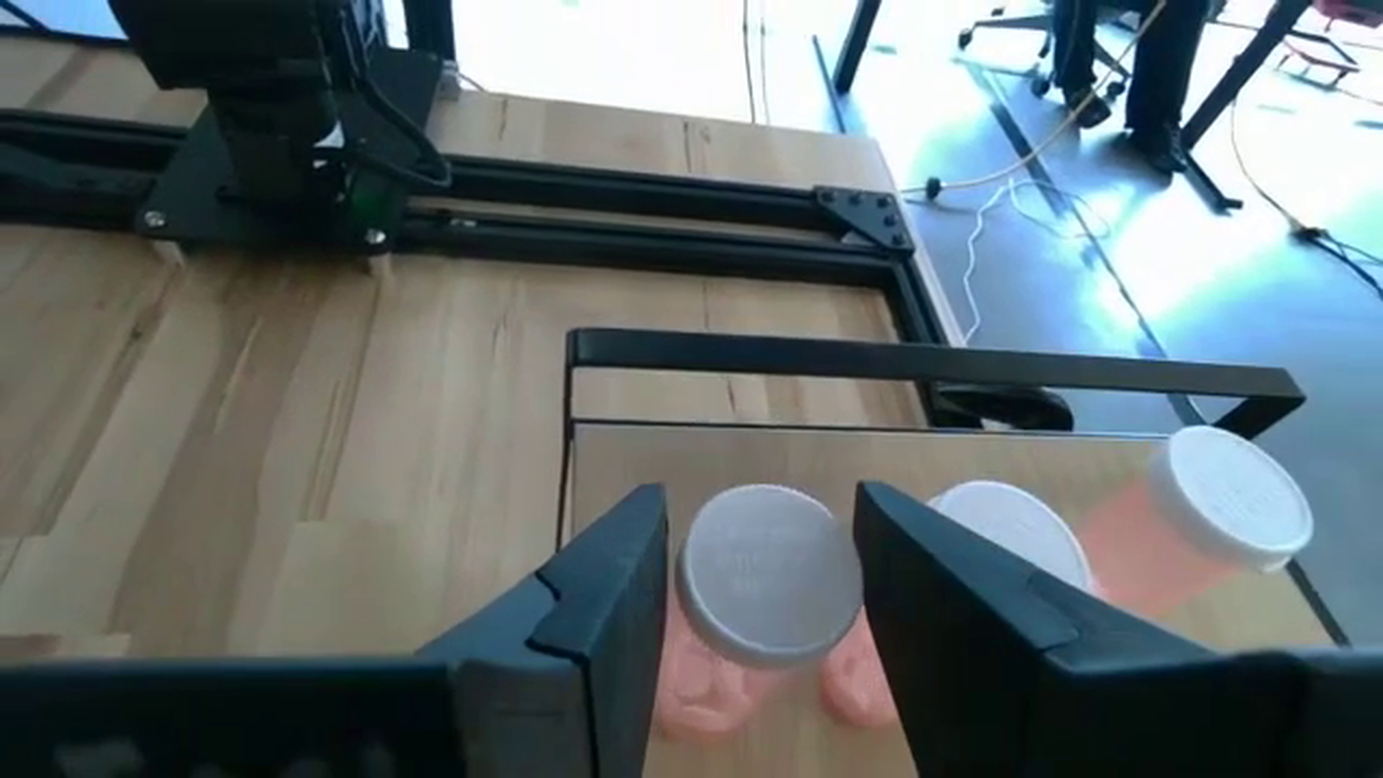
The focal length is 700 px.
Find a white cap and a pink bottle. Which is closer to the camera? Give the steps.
White cap: pixel (770, 584), depth ≈ 9.5 cm
Pink bottle: pixel (1206, 519), depth ≈ 12.2 cm
Comparison: 9.5 < 12.2
Closer to the camera: white cap
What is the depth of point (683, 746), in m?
0.137
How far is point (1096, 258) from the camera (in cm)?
206.7
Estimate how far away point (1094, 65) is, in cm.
259.0
